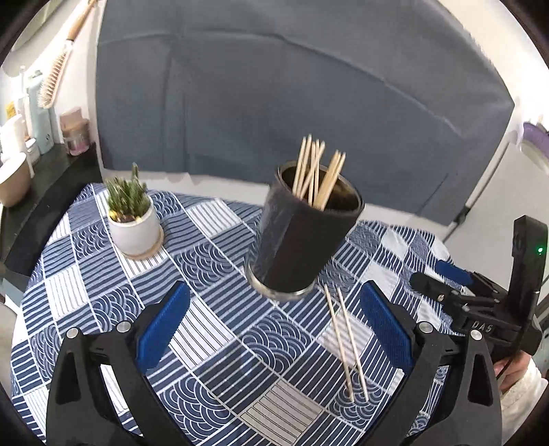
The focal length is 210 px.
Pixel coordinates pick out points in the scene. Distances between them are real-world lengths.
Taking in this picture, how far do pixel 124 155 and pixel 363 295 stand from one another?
1.686 ft

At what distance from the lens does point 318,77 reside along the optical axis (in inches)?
12.20

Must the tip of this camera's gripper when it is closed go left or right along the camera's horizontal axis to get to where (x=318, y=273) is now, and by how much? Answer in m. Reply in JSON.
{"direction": "right", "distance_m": 0.060}

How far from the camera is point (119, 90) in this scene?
0.895 ft

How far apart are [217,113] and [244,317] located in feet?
1.141

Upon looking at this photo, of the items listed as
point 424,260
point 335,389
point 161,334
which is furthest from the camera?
point 424,260

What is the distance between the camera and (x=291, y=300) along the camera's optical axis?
0.955ft

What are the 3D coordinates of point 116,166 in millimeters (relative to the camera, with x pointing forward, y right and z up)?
(387, -377, 136)

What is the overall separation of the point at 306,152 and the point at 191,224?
22.2cm

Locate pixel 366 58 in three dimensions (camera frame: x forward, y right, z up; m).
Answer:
(0.276, 0.172, 0.308)

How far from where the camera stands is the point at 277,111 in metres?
0.356

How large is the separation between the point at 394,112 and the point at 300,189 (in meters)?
0.316

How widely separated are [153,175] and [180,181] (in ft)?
0.228

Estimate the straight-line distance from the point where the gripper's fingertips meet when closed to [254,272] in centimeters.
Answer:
16.7

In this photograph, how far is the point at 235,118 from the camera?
14.15 inches

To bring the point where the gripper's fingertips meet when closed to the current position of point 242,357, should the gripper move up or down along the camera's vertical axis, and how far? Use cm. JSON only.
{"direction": "down", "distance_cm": 12.7}

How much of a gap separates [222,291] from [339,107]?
0.384 m

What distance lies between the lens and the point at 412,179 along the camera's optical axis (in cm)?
48.4

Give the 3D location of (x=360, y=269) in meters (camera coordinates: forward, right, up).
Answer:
(0.373, 0.165, -0.088)

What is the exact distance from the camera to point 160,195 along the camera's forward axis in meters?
0.364

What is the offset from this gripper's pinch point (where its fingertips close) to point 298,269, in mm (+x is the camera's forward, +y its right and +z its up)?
(117, 29, -21)

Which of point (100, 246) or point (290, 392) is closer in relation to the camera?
point (290, 392)

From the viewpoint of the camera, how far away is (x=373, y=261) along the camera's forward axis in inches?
15.62

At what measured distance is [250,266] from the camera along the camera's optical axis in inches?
11.93

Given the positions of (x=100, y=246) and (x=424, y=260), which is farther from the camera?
(x=424, y=260)

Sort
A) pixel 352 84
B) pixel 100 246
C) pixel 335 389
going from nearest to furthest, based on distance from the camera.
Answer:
pixel 335 389 < pixel 100 246 < pixel 352 84
